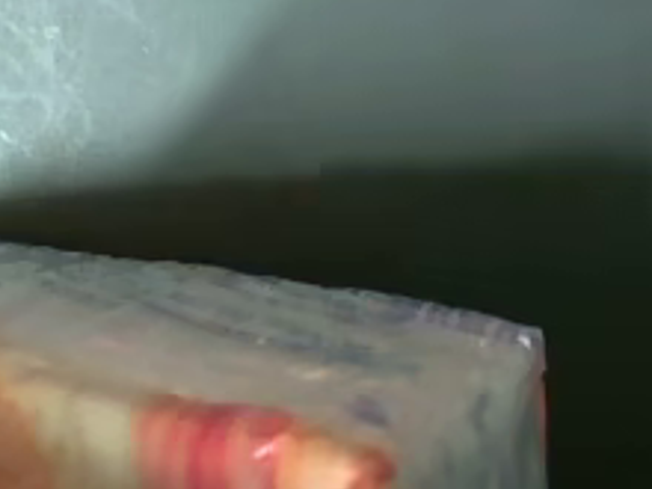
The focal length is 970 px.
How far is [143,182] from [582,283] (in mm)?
49

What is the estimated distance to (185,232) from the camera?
10.6 centimetres

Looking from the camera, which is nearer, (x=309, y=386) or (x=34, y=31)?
(x=309, y=386)

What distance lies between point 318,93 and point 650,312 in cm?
4.3

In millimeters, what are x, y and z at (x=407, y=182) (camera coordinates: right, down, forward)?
(9, -7, 102)

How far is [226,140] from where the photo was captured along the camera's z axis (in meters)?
0.102

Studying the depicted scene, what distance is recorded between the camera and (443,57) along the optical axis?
98 mm

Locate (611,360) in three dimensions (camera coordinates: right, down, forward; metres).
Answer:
(0.032, 0.013, 0.107)

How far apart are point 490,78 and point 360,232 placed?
0.84 inches

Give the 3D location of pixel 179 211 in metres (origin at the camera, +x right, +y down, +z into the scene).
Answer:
(-0.016, -0.004, 0.105)

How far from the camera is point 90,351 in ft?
0.259

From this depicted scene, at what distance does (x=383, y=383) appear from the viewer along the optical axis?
0.243ft

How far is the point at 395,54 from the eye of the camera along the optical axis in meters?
0.098

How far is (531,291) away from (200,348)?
0.042m

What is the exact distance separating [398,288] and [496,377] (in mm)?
30

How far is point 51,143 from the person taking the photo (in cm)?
10.3

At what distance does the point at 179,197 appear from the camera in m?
0.104

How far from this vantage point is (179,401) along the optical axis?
0.233 ft
